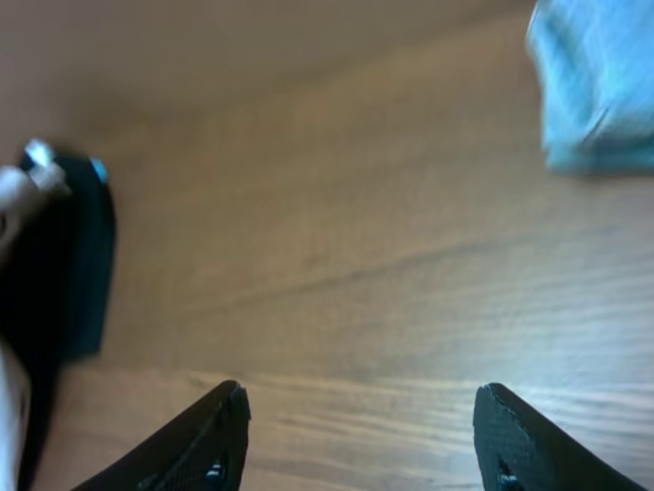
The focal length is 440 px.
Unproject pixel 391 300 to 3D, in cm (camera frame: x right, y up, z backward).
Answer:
(6.0, -5.1, -40.4)

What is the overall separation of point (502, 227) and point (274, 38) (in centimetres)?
33.9

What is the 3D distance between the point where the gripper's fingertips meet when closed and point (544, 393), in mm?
278

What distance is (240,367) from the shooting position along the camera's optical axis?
1.520 ft

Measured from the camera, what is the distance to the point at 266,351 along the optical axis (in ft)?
1.49

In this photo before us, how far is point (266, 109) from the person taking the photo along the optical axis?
59.3 centimetres

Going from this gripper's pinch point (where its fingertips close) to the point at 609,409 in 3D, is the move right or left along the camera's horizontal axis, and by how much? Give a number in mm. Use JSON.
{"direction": "right", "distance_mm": 189}

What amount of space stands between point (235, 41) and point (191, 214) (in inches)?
8.70

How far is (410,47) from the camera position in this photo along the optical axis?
502 mm

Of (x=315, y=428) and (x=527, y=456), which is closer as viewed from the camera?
(x=527, y=456)

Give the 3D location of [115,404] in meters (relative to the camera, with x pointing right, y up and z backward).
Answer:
(-0.248, -0.186, -0.536)

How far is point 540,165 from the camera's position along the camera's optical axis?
0.38 m

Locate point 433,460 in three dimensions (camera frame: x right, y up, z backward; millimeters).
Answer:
(83, -167, -337)

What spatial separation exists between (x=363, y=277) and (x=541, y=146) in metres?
0.20

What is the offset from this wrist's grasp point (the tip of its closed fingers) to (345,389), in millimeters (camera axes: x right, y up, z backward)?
(10, -94, -301)

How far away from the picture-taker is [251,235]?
1.718 feet

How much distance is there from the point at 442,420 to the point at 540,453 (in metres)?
0.31

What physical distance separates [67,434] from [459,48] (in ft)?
2.11

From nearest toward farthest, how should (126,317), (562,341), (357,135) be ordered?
(562,341)
(357,135)
(126,317)

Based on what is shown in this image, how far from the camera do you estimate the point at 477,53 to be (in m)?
0.45

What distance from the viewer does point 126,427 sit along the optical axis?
0.52m

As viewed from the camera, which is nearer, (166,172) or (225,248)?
(225,248)

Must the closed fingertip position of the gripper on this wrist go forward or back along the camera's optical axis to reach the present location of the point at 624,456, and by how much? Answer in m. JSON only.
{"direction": "forward", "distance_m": 0.183}

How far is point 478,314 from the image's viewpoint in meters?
0.36

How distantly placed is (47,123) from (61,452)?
1.635 feet

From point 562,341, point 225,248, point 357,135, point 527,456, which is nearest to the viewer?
point 527,456

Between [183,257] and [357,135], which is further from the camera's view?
[183,257]
